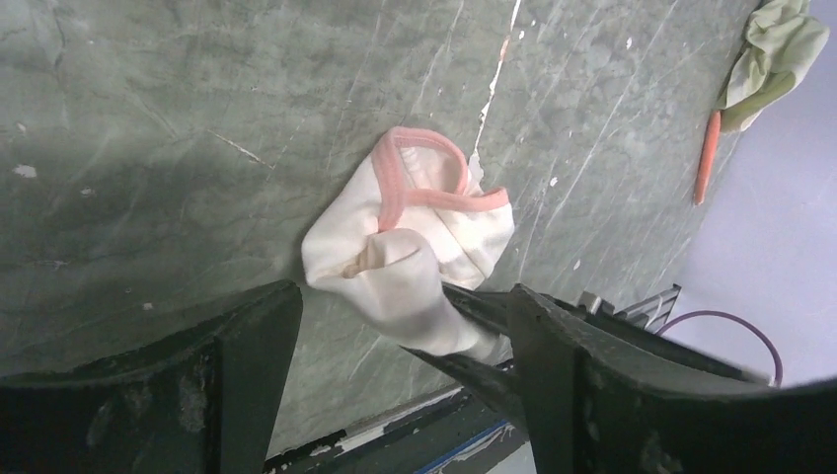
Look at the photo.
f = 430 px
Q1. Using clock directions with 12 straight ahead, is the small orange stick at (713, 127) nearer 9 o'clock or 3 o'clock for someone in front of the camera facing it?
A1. 9 o'clock

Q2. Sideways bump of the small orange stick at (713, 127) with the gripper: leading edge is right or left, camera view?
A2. right

